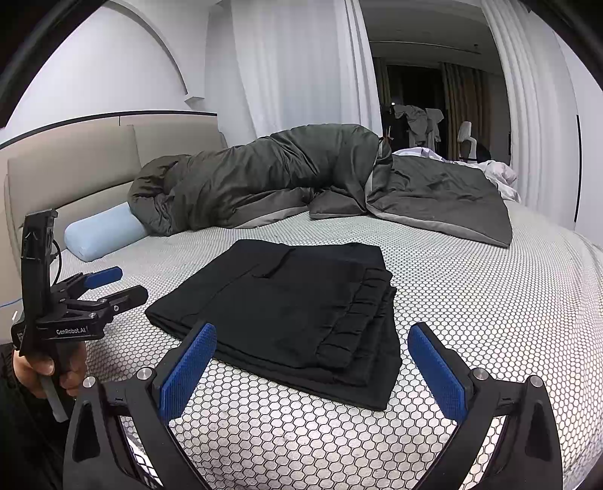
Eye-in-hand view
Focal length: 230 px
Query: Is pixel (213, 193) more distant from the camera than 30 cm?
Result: yes
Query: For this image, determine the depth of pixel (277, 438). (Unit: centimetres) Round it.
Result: about 14 cm
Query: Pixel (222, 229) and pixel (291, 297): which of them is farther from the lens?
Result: pixel (222, 229)
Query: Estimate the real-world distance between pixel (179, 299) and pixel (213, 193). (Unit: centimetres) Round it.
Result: about 50 cm
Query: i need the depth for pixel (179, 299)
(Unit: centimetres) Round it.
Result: about 29 cm
